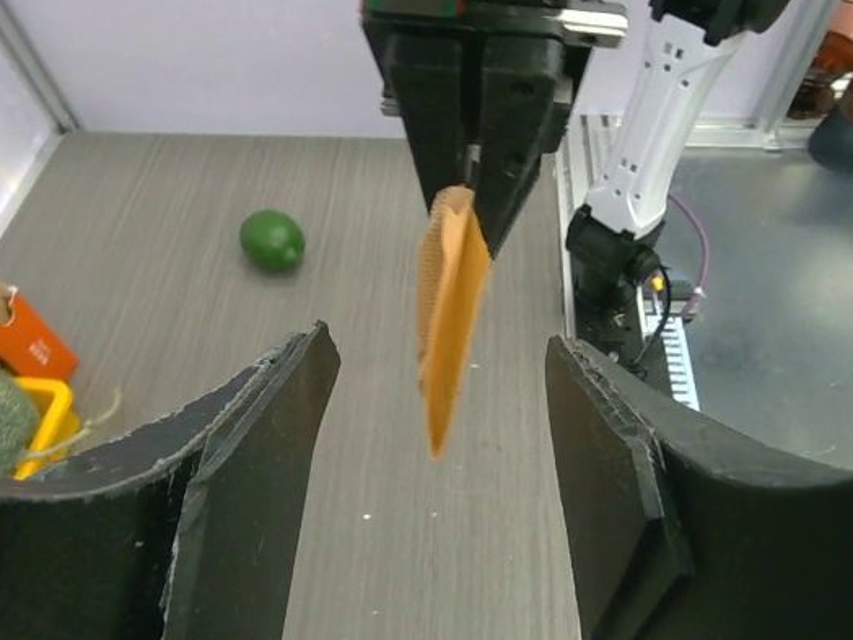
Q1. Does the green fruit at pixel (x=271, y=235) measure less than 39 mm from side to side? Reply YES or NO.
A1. NO

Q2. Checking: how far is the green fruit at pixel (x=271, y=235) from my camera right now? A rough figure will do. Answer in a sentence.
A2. The green fruit at pixel (x=271, y=235) lies at roughly 721 mm from the camera.

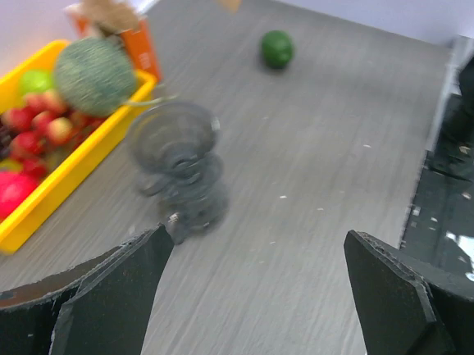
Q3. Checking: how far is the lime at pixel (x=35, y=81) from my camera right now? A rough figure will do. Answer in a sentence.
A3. The lime at pixel (x=35, y=81) lies at roughly 554 mm from the camera.

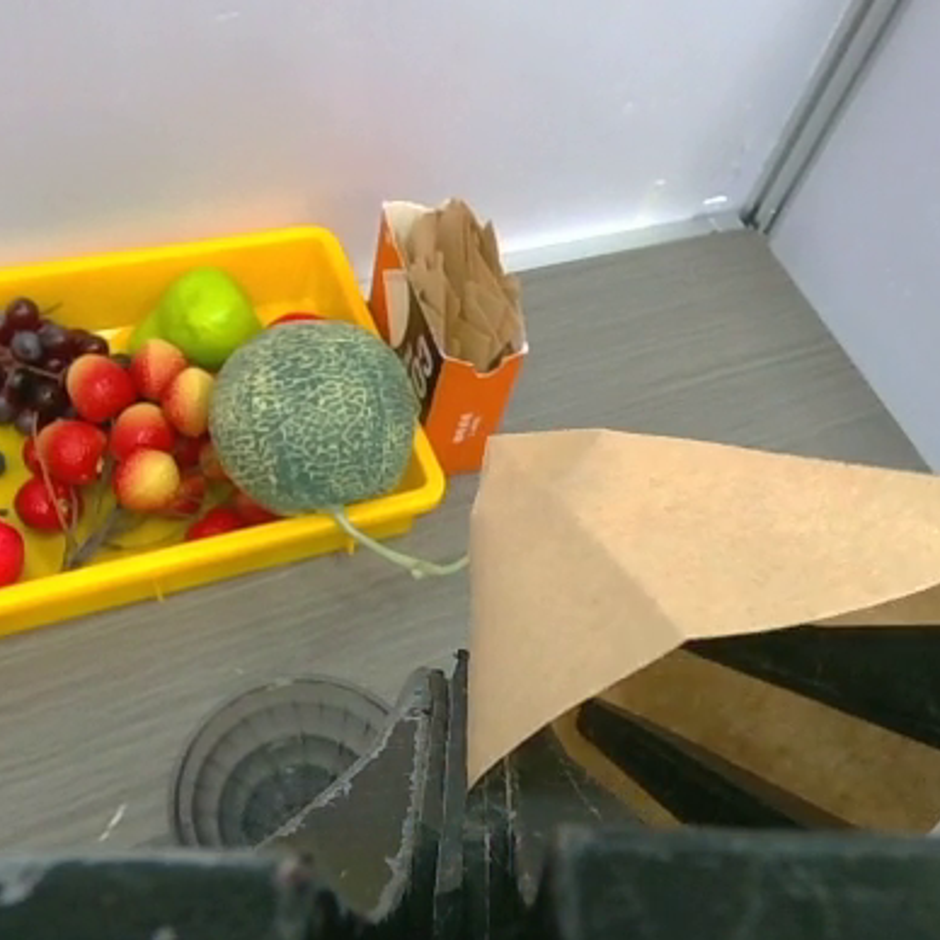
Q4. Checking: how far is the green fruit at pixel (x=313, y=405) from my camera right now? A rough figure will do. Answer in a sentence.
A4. The green fruit at pixel (x=313, y=405) lies at roughly 512 mm from the camera.

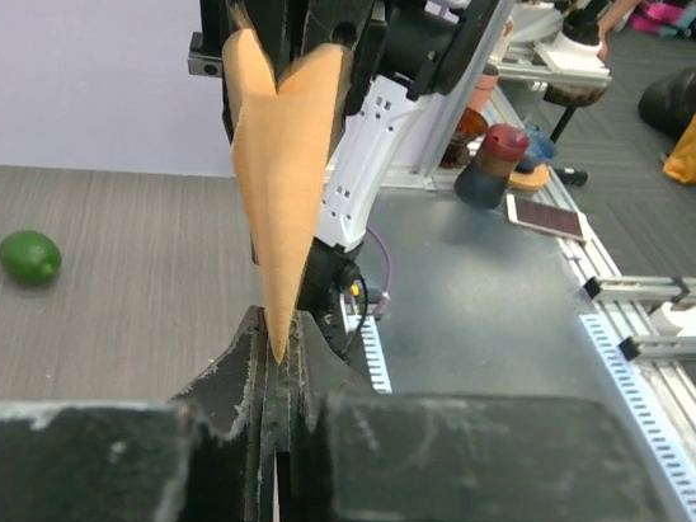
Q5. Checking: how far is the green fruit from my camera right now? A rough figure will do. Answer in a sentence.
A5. The green fruit lies at roughly 630 mm from the camera.

